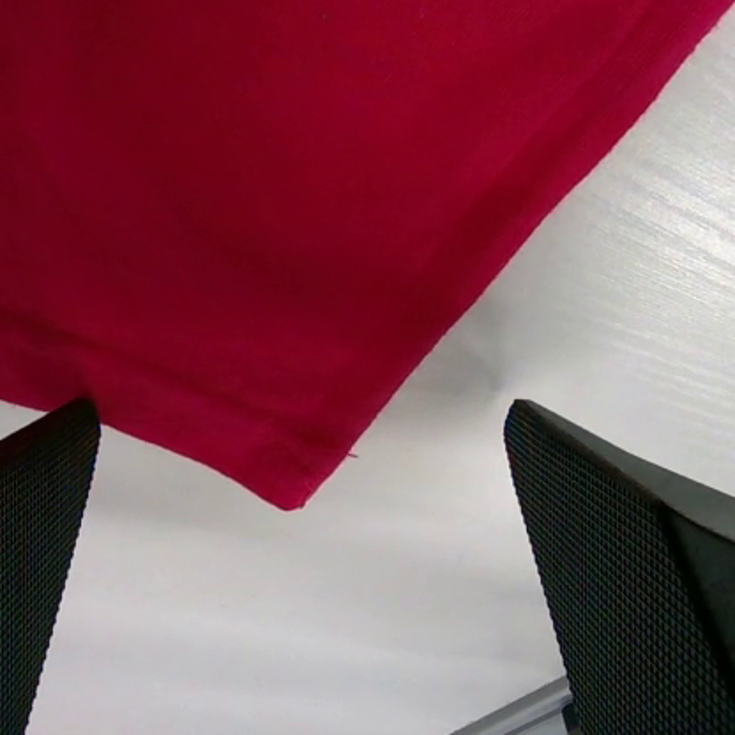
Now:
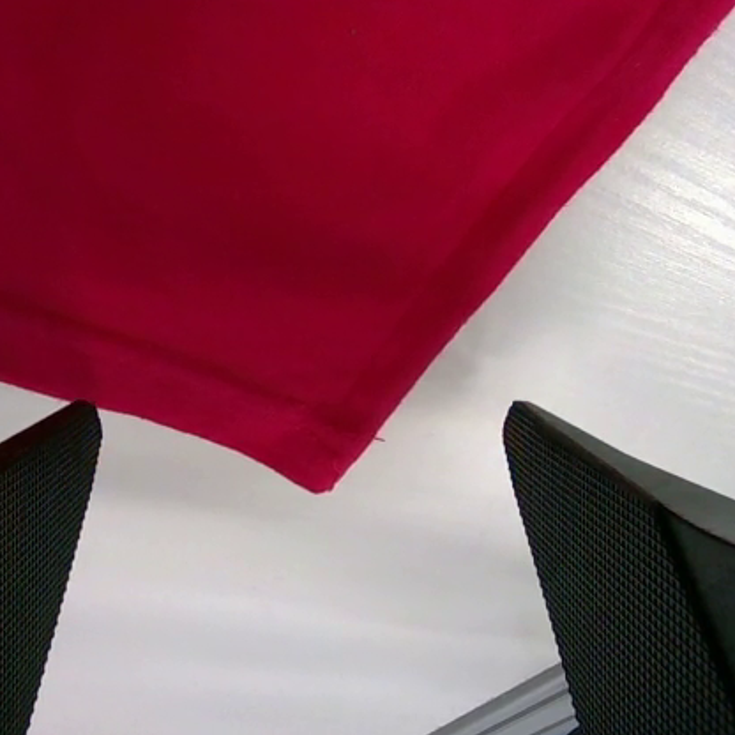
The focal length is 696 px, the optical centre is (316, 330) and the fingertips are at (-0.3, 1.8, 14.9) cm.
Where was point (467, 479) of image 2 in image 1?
[452, 500]
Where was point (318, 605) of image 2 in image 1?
[297, 625]
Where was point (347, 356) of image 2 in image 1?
[320, 367]
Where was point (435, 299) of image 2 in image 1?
[415, 310]
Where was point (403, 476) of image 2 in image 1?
[388, 496]
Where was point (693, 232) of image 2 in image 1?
[687, 244]
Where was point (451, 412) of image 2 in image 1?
[437, 431]
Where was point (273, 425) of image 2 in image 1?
[240, 438]
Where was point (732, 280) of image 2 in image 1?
[727, 296]
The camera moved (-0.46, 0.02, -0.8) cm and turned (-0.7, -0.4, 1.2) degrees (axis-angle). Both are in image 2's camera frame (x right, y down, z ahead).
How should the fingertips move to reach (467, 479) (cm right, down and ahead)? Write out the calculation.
In image 1: (452, 500)
Lens distortion: small
Without the rotation = (452, 500) rotated by (0.7, 0.4, -1.2) degrees = (460, 488)
Shift in y = 488 - 479 = 9 px, too small to triangulate
Estimated depth ≈ 19.3 cm
Right of the camera = (x - centre x) * depth / focal length = (467 - 316) * 19.3 / 696 = 4.2 cm
Down from the camera = (y - centre y) * depth / focal length = (479 - 330) * 19.3 / 696 = 4.1 cm
From the fingertips = (right, down, depth) - fingertips = (4.2, 4.1, 19.3) - (-0.3, 1.8, 14.9) = (4.5, 2.3, 4.4) cm
Between the fingers? no
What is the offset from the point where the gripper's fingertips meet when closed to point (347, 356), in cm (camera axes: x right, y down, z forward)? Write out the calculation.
In image 1: (320, 367)
Lens distortion: small
Without the rotation = (320, 367) rotated by (0.7, 0.4, -1.2) degrees = (326, 358)
Shift in x = 326 - 347 = -21 px
Pixels from centre = 326 - 316 = 10 px
Depth = (focal length * move right - pixels from centre * move ahead) / shift = (696 * (-0.46) - 10 * (-0.8)) / (-21) = (-320.16 - (-8)) / (-21) = -312.16 / (-21) = 14.9 cm
Right of the camera = (x - centre x) * depth / focal length = (347 - 316) * 14.9 / 696 = 0.7 cm
Down from the camera = (y - centre y) * depth / focal length = (356 - 330) * 14.9 / 696 = 0.6 cm
From the fingertips = (right, down, depth) - fingertips = (0.7, 0.6, 14.9) - (-0.3, 1.8, 14.9) = (1.0, -1.2, 0.0) cm
Between the fingers? maybe
